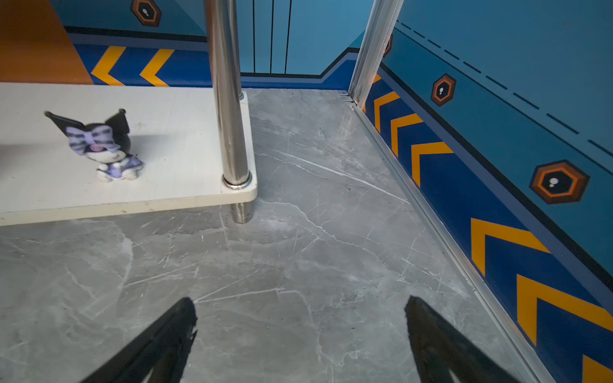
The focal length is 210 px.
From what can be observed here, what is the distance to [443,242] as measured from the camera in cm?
31.3

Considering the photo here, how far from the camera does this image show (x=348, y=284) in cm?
24.2

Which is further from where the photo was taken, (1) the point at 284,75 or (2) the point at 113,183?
(1) the point at 284,75

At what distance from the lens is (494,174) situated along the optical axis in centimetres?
29.7

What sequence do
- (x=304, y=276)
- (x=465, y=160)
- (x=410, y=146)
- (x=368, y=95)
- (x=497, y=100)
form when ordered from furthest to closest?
1. (x=368, y=95)
2. (x=410, y=146)
3. (x=465, y=160)
4. (x=497, y=100)
5. (x=304, y=276)

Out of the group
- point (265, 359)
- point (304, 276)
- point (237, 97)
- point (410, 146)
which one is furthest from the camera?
point (410, 146)

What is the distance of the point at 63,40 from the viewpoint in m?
0.38

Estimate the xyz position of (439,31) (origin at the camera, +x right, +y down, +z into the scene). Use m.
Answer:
(0.234, -0.241, 0.358)

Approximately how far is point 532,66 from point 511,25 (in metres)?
0.06

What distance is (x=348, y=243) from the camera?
274 millimetres

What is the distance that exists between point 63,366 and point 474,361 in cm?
27.5

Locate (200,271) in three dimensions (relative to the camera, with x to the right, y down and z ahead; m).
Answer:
(-0.104, 0.085, 0.228)

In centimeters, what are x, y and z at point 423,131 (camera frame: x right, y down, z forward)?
(23.4, -9.4, 40.5)

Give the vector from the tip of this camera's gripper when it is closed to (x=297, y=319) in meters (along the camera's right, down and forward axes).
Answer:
(-0.001, 0.074, 0.120)

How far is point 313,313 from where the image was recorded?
21.9 centimetres

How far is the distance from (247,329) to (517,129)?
1.249ft

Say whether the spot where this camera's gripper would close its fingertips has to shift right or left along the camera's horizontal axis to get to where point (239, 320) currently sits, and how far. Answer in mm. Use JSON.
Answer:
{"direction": "left", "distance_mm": 56}

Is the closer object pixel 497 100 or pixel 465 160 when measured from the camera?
pixel 497 100

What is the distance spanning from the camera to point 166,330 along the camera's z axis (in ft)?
0.25

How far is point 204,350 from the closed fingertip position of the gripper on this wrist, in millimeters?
151

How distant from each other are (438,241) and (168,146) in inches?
14.39

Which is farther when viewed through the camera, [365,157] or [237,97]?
[365,157]

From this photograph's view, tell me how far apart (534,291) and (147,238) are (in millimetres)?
465

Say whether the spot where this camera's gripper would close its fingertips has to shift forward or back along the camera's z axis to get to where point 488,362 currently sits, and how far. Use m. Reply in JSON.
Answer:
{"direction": "back", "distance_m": 0.034}

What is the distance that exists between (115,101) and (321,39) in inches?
16.05

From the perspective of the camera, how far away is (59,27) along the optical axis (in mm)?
368

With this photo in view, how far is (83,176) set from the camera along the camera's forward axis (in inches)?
7.99
